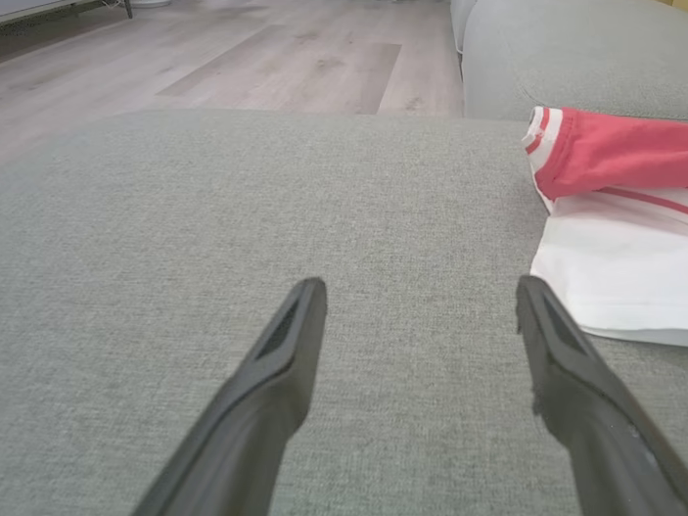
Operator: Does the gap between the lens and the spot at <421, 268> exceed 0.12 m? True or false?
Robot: true
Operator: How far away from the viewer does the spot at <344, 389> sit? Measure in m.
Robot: around 0.179 m
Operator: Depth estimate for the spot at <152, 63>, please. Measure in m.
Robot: around 1.968 m
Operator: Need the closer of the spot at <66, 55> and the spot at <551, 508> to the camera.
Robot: the spot at <551, 508>
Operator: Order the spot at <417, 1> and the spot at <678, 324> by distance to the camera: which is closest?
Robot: the spot at <678, 324>
